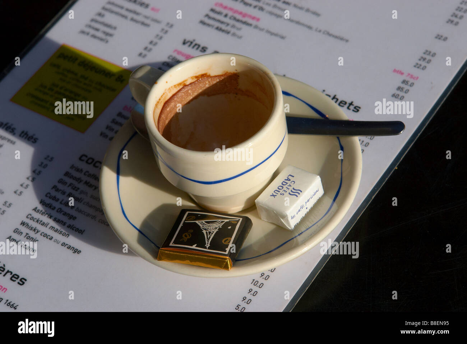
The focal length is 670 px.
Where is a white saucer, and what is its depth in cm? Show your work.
Location: (266, 240)
Endpoints: (105, 212), (361, 173)
Apparent size = √((361 − 105)² + (212 − 173)²) = 259 px
Actual size ≈ 12.2 cm
Depth = focal length × actual size ÷ apparent size = 670 × 12.2 ÷ 259 = 31.6 cm
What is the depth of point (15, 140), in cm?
37.0
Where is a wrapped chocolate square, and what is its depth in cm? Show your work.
Location: (205, 239)
Endpoints: (161, 247), (249, 230)
Apparent size = √((249 − 161)² + (247 − 230)²) = 90 px
Actual size ≈ 3.9 cm
Depth = focal length × actual size ÷ apparent size = 670 × 3.9 ÷ 90 = 29.0 cm
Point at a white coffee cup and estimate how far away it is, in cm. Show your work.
Location: (205, 165)
Endpoints: (174, 67), (254, 203)
Apparent size = √((254 − 174)² + (203 − 67)²) = 158 px
Actual size ≈ 6.9 cm
Depth = focal length × actual size ÷ apparent size = 670 × 6.9 ÷ 158 = 29.3 cm
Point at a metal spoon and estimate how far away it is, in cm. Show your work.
Location: (314, 127)
Endpoints: (131, 120), (404, 127)
Apparent size = √((404 − 131)² + (127 − 120)²) = 273 px
Actual size ≈ 13.0 cm
Depth = focal length × actual size ÷ apparent size = 670 × 13.0 ÷ 273 = 31.9 cm
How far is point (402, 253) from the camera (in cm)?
31.8
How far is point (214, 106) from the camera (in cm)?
32.7
